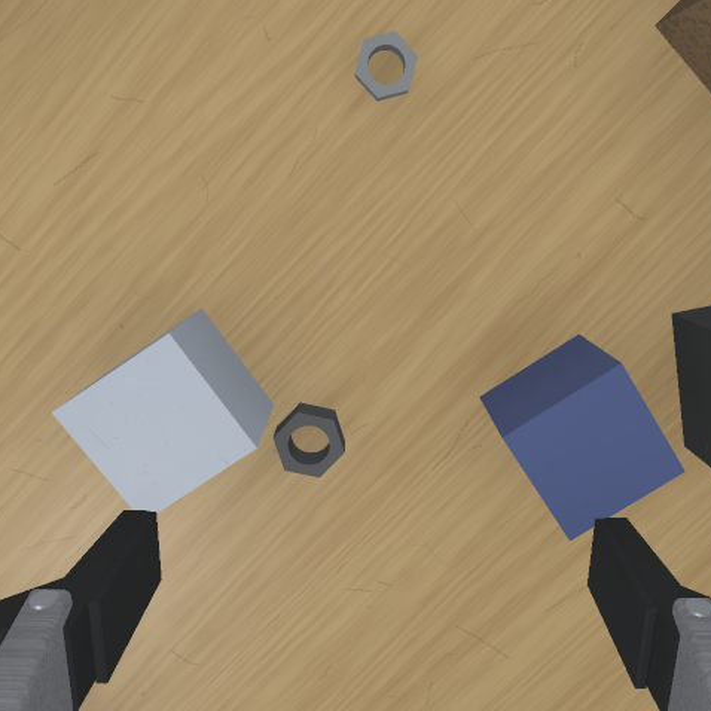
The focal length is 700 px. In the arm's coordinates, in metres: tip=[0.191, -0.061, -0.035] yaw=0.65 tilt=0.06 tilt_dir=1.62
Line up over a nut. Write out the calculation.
Nut: at (310, 458)
Going straight down, the gripper lands at: (373, 481)
Gap right in the picture: about -0.018 m
Gap up in the picture: about 0.008 m
Picture right, in the arm's axes = (cos(yaw), sin(yaw)) = (cos(0.65), sin(0.65)) = (0.796, 0.605)
Picture up, in the arm's axes = (-sin(yaw), cos(yaw)) = (-0.605, 0.796)
Move = gap right * picture right + gap up * picture up = -0.018 * (0.796, 0.605) + 0.008 * (-0.605, 0.796) = (-0.019, -0.005) m
New position = tip + move = (0.191, -0.061) + (-0.019, -0.005) = (0.172, -0.066) m
Distance to move = sqrt((-0.019)^2 + (-0.005)^2) = 0.01965 m
Lined up before the move (within 0.02 m)? 0.01965 < 0.02, so yes
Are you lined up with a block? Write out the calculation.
Block: at (582, 435)
Going straight down, the gripper lands at: (373, 481)
Gap right in the picture: about 0.045 m
Gap up in the picture: about 0.025 m
Picture right, in the arm's axes = (cos(yaw), sin(yaw)) = (cos(0.65), sin(0.65)) = (0.796, 0.605)
Picture up, in the arm's axes = (-sin(yaw), cos(yaw)) = (-0.605, 0.796)
Move = gap right * picture right + gap up * picture up = 0.045 * (0.796, 0.605) + 0.025 * (-0.605, 0.796) = (0.021, 0.047) m
New position = tip + move = (0.191, -0.061) + (0.021, 0.047) = (0.212, -0.014) m
Distance to move = sqrt(0.021^2 + 0.047^2) = 0.051 m
Lined up (within 0.02 m)? 0.051 >= 0.02, so no
